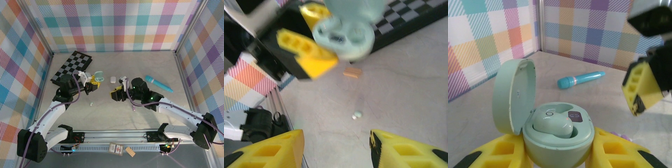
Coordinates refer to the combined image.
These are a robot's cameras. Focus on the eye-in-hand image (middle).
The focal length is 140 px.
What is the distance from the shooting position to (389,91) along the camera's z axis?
0.37m

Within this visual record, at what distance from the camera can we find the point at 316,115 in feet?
1.47

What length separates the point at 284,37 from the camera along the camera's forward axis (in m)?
0.14

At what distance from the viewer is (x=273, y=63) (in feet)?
0.56

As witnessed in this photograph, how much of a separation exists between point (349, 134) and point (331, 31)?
0.954 feet

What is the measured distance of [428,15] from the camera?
41.1 cm

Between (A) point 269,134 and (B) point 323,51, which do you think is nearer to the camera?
(B) point 323,51

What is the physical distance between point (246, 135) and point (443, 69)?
51.1 cm

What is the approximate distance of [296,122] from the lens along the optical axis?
18.72 inches

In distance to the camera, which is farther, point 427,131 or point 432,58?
point 432,58

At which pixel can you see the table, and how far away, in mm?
[406,87], 351 mm

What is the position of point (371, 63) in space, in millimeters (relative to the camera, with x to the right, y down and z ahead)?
(124, -69, 458)

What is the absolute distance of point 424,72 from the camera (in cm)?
34.9

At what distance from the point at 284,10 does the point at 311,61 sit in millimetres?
83

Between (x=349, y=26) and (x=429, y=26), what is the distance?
1.403 feet

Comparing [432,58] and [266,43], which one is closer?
[266,43]

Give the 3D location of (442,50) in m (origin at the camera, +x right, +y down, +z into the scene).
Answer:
(0.283, -0.089, 0.359)

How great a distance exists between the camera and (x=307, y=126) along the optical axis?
442mm

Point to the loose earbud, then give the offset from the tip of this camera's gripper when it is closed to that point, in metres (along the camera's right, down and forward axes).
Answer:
(357,114), offset (0.060, 0.047, 0.280)
